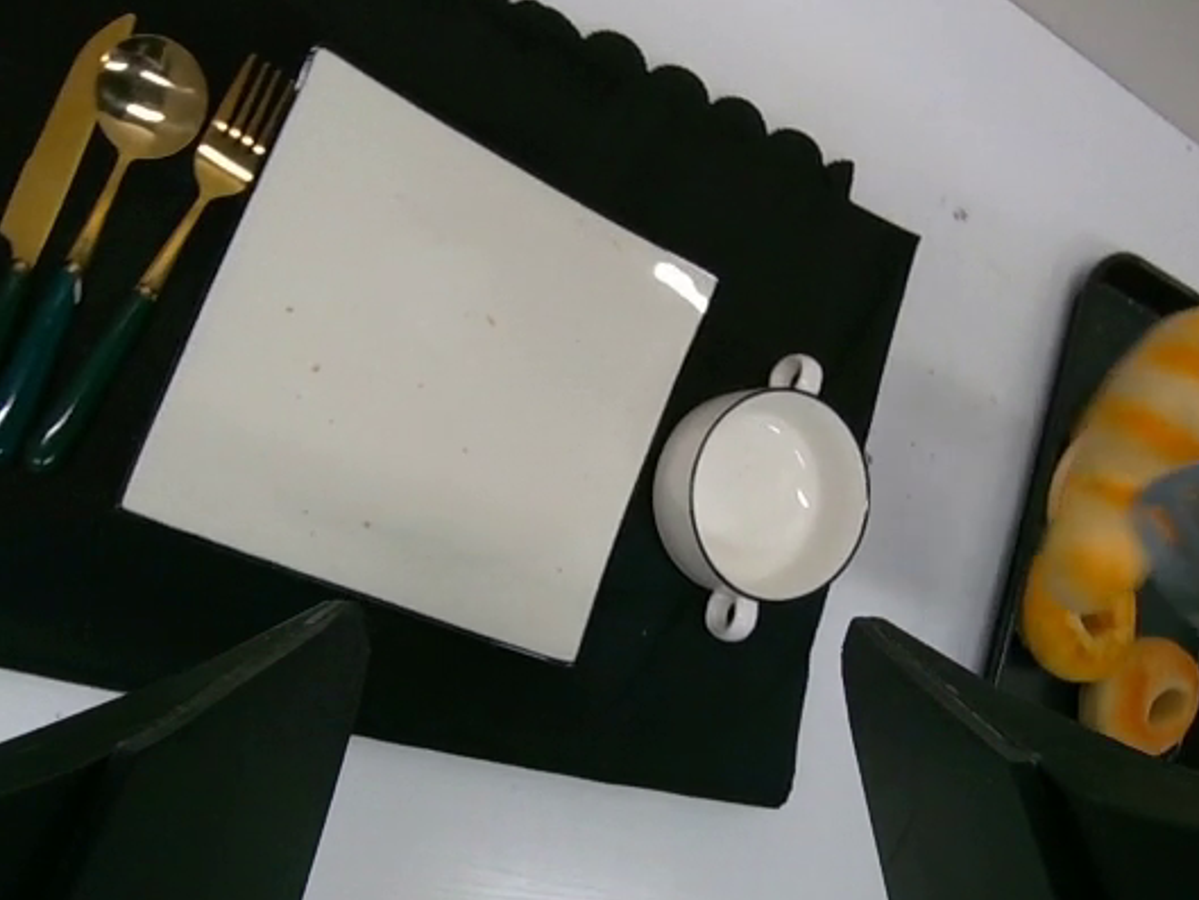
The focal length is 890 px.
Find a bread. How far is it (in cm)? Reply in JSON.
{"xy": [1075, 644], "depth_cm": 55.6}
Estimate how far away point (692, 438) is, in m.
0.43
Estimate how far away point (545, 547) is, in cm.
43.4
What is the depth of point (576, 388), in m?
0.44
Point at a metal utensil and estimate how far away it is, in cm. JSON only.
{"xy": [243, 123], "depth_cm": 37.4}
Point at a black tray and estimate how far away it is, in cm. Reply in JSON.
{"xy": [1125, 293], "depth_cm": 61.3}
